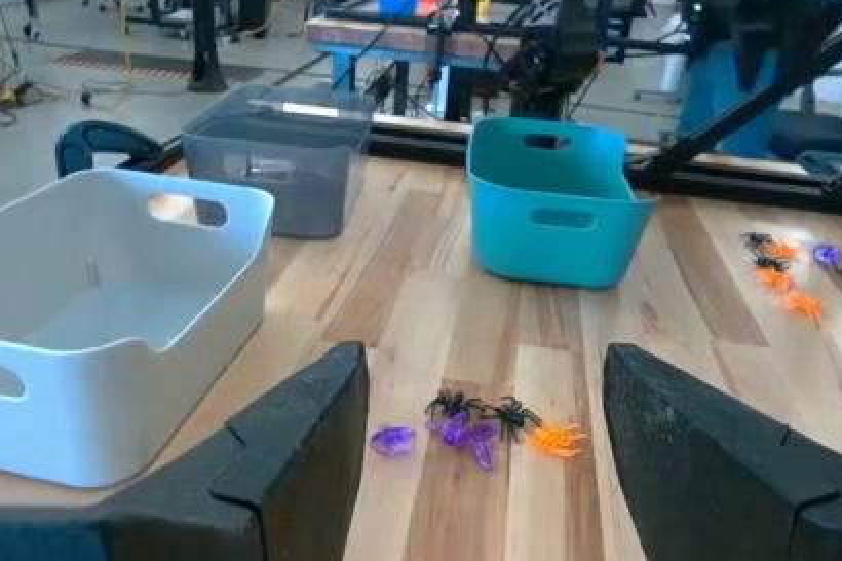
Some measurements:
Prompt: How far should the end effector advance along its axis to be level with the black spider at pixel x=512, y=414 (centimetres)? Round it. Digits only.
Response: 22

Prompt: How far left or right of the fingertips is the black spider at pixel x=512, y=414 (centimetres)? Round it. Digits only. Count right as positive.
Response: 3

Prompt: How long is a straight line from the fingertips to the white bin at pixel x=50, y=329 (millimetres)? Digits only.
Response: 385

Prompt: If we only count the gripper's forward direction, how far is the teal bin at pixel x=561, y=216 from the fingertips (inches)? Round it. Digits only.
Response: 15

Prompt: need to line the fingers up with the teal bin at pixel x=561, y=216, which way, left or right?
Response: right

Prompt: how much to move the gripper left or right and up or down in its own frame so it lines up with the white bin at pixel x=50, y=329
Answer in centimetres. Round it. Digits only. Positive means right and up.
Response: [-25, -12]

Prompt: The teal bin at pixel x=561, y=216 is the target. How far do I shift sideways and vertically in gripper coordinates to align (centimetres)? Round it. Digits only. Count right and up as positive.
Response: [8, -8]

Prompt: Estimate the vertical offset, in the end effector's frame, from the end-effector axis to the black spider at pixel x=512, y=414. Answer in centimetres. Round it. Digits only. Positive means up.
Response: -15

